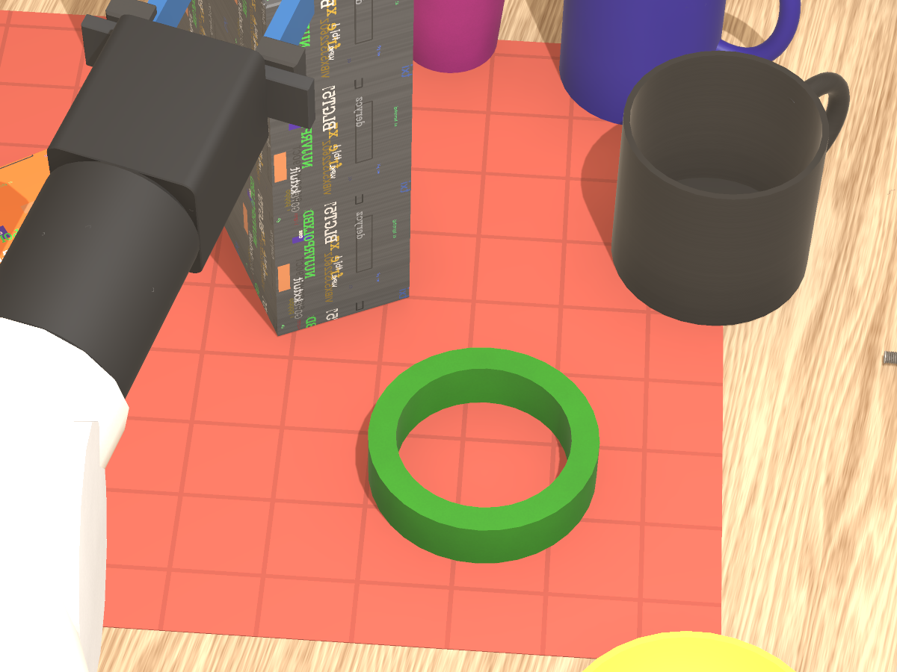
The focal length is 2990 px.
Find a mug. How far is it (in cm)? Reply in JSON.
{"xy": [722, 150], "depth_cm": 140.6}
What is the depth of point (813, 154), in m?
1.354
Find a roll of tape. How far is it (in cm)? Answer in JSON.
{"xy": [483, 524], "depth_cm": 126.3}
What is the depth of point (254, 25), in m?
1.225
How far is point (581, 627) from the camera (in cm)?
126.0
